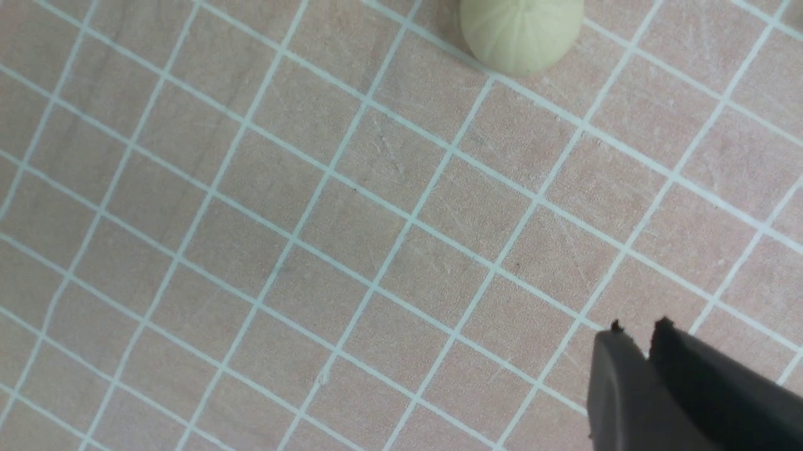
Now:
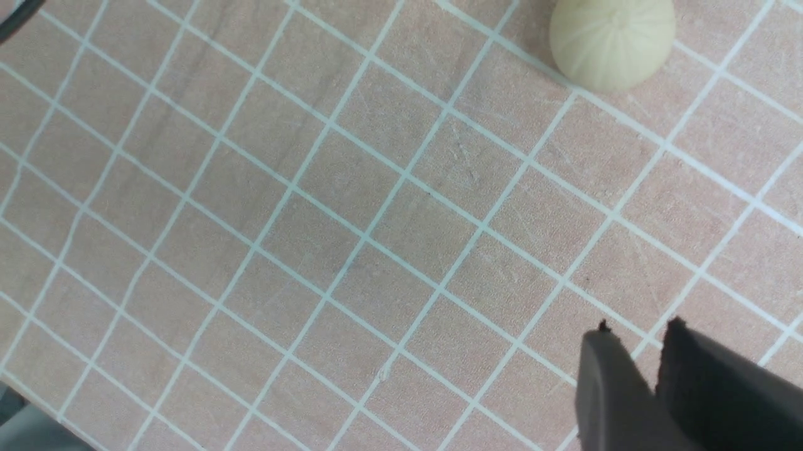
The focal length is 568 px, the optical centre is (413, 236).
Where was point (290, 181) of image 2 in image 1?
[209, 187]
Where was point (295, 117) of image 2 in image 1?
[209, 119]
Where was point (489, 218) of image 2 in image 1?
[417, 211]
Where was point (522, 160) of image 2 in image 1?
[445, 149]
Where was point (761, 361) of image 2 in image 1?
[691, 331]
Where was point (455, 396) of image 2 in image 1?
[397, 393]
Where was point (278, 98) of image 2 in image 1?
[190, 100]
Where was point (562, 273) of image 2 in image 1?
[493, 260]
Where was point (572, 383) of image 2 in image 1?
[511, 369]
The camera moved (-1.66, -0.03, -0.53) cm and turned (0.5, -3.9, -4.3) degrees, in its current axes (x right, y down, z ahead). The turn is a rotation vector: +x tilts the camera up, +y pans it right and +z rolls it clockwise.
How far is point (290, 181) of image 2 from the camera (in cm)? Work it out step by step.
Same point in image 1: (209, 187)
Lens distortion: small
Without the rotation = (209, 187) rotated by (-0.5, 3.9, 4.3) degrees = (256, 180)
Disparity in x = 256 - 290 = -34 px
Pixels from centre = 256 - 413 = -157 px
Depth = (focal length * move right - pixels from centre * move ahead) / disparity = (568 * (-1.66) - (-157) * (-0.53)) / (-34) = (-942.88 - 83.21) / (-34) = -1026.09 / (-34) = 30.2 cm
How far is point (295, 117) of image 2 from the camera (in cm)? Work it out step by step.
Same point in image 1: (209, 119)
Lens distortion: small
Without the rotation = (209, 119) rotated by (-0.5, 3.9, 4.3) degrees = (261, 113)
Disparity in x = 261 - 295 = -34 px
Pixels from centre = 261 - 413 = -152 px
Depth = (focal length * move right - pixels from centre * move ahead) / disparity = (568 * (-1.66) - (-152) * (-0.53)) / (-34) = (-942.88 - 80.56) / (-34) = -1023.44 / (-34) = 30.1 cm
